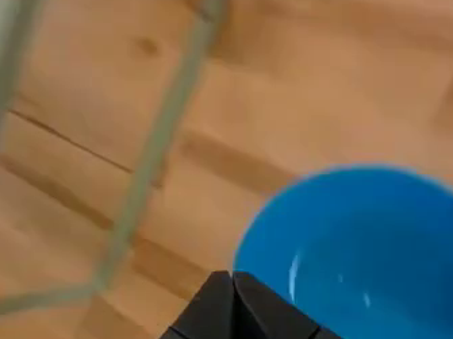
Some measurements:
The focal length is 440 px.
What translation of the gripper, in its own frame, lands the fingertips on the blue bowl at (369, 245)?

It's 7.6 centimetres right, 3.4 centimetres down and 10.8 centimetres forward.

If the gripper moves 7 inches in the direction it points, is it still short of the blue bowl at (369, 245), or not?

No.

